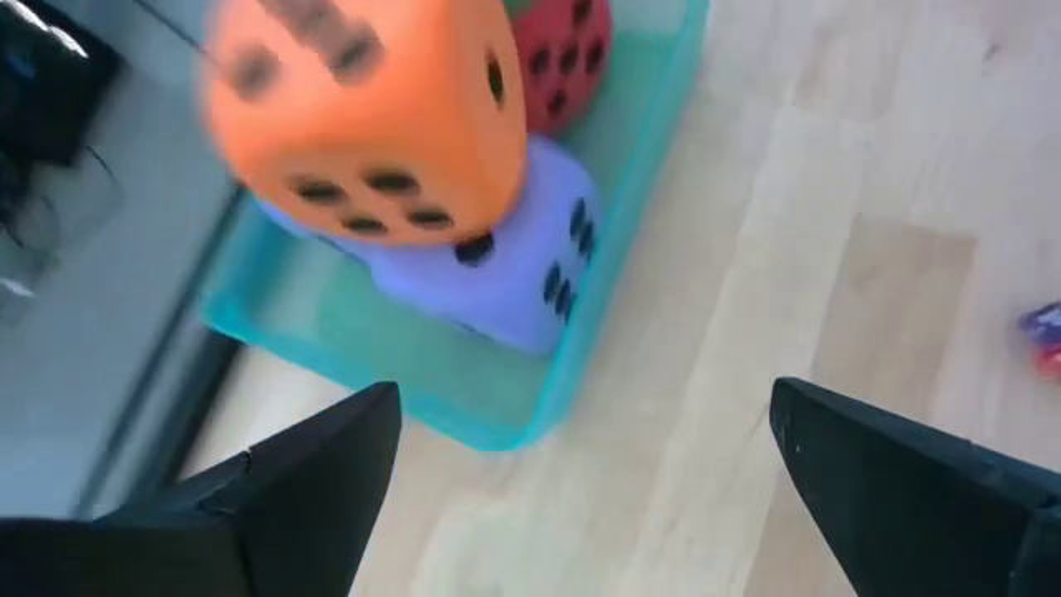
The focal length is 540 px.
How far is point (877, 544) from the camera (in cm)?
7.9
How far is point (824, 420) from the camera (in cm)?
8.9
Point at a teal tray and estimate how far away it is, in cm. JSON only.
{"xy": [292, 299], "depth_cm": 32.6}
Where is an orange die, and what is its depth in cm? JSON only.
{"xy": [367, 115], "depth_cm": 13.2}
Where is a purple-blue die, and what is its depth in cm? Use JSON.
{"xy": [494, 282], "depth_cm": 19.7}
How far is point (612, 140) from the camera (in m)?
0.29
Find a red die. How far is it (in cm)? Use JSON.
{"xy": [561, 27], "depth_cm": 22.9}
